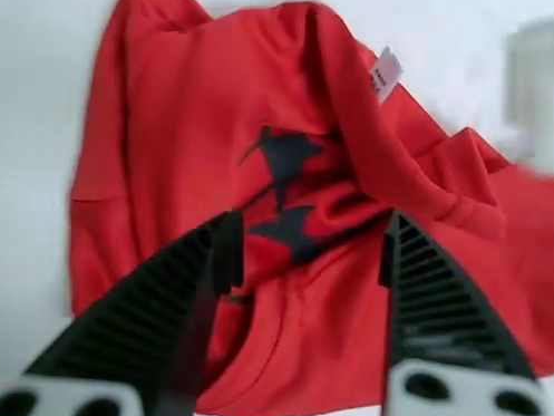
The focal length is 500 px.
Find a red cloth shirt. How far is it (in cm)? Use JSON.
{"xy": [249, 109], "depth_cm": 22.1}
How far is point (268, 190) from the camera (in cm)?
23.2
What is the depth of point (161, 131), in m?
0.226
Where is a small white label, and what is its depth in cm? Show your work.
Pixel: (387, 70)
Edges: (372, 68), (396, 84)
Size in the image = sqrt((396 - 372)^2 + (84 - 68)^2) = 29 px
Actual size: about 1.3 cm
Depth = focal length * actual size / size in the image = 500 * 1.3 / 29 = 22.4 cm
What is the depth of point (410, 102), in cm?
22.6
